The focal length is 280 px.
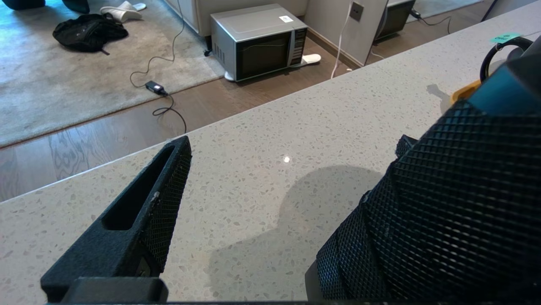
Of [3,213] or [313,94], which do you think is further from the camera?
[313,94]

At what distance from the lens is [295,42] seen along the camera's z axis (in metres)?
1.579

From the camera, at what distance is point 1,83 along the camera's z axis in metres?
1.429

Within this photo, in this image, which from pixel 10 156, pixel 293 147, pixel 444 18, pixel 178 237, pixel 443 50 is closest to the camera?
pixel 178 237

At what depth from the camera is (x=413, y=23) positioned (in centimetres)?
226.6

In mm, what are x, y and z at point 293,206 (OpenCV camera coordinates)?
(19, 41, 224)

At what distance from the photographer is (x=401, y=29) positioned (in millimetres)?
2147

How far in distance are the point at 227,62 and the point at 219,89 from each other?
6.58 inches

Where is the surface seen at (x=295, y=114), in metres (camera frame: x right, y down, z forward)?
(0.026, -0.044, 0.293)

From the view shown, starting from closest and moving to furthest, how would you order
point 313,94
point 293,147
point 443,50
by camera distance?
1. point 293,147
2. point 313,94
3. point 443,50

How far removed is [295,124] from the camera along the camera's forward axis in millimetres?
284

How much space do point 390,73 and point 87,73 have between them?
1715 millimetres

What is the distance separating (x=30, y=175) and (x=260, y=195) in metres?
1.346

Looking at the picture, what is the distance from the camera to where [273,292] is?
18.4 centimetres

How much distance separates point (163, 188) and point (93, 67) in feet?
6.174

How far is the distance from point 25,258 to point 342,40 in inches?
76.29

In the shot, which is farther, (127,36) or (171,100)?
(127,36)

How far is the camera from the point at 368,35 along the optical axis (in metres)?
1.633

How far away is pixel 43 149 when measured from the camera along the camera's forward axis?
1214mm

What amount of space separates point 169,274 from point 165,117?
1.313 metres

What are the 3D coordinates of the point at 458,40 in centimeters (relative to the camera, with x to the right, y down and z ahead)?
(30.8, -19.0, 44.6)

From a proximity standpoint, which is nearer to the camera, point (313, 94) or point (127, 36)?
point (313, 94)

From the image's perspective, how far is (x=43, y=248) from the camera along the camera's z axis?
0.190m
